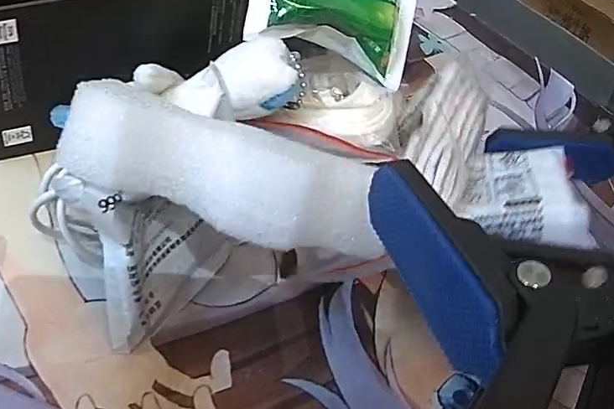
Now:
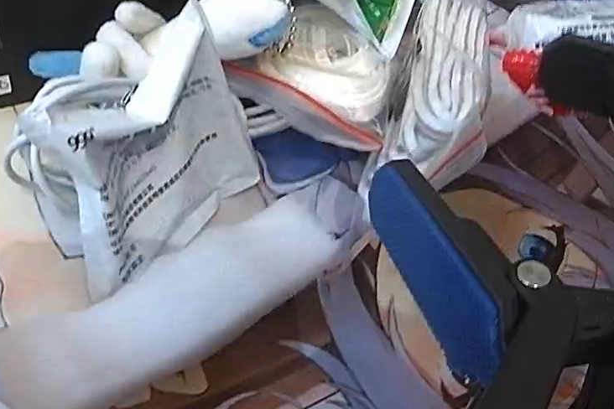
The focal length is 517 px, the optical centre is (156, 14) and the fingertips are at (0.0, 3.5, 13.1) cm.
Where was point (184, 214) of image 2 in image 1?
[198, 263]
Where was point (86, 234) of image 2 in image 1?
[110, 283]
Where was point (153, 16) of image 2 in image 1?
[170, 75]
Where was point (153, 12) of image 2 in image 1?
[171, 71]
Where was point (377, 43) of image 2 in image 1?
[380, 77]
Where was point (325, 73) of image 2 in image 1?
[332, 110]
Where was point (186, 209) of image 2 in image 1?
[200, 257]
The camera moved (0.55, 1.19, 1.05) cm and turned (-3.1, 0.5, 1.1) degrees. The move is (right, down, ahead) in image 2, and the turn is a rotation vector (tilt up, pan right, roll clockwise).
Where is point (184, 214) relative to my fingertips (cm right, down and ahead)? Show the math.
In image 1: (198, 263)
Lens distortion: too large to triangulate
Depth by eye ≈ 15.6 cm
Right of the camera ≈ 0.9 cm
Down from the camera ≈ 6.4 cm
From the fingertips = (right, down, depth) − fingertips = (0.9, 6.4, 15.6) − (0.0, 3.5, 13.1) = (0.9, 2.9, 2.5) cm
Between the fingers? no
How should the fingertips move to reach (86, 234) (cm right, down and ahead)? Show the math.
In image 1: (110, 283)
Lens distortion: significant, but it mostly cancels in the depth
With the camera's turn undone = (110, 283) rotated by (3.1, -0.5, -1.1) degrees = (111, 249)
Shift in x = 111 − 86 = 25 px
Pixels from centre = 111 − 156 = -45 px
Depth = (focal length × move right − pixels from centre × move ahead) ÷ shift = (517 × 0.55 − (-45) × 1.05) ÷ 25 = (284.35 − (-47.25)) ÷ 25 = 331.6 ÷ 25 = 13.3 cm
Right of the camera ≈ -1.9 cm
Down from the camera ≈ 6.0 cm
From the fingertips = (right, down, depth) − fingertips = (-1.9, 6.0, 13.3) − (0.0, 3.5, 13.1) = (-1.9, 2.5, 0.2) cm
Between the fingers? no
